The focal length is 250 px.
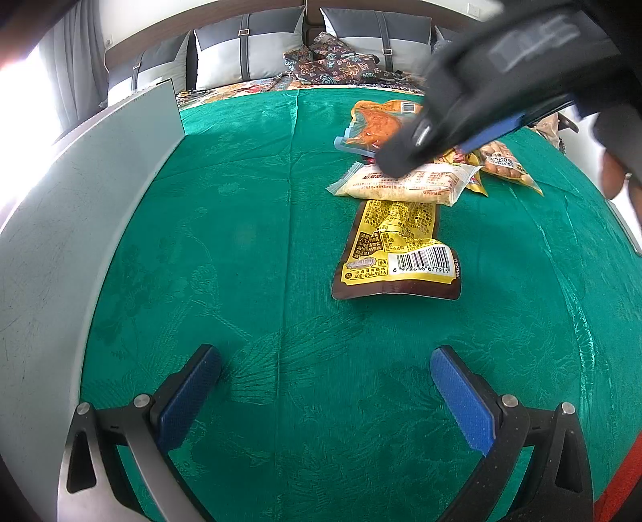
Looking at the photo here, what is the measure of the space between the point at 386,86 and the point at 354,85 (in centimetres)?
12.9

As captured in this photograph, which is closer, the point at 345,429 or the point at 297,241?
the point at 345,429

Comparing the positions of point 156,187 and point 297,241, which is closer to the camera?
point 297,241

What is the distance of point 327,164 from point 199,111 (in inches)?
14.43

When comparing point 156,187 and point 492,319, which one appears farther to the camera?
point 156,187

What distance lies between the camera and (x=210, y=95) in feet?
2.411

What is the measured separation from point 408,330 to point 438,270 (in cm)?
3.4

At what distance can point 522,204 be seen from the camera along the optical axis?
0.187m

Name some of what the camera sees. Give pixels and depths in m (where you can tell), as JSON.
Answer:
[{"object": "white packet", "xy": [405, 183]}, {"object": "yellow-and-brown pouch", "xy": [395, 251], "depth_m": 0.132}]

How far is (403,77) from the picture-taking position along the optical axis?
71.6cm

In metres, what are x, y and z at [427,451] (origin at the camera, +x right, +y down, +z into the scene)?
(0.046, 0.078, 0.081)

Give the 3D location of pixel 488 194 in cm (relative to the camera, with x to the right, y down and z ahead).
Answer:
(15.7, -7.6, 19.0)

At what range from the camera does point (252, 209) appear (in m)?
0.170

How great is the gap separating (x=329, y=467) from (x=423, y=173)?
161mm

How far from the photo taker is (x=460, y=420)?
7.0 centimetres

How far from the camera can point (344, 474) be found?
7.8cm

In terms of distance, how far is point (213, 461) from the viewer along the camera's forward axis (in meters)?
0.078

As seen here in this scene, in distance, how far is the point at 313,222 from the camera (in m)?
0.161
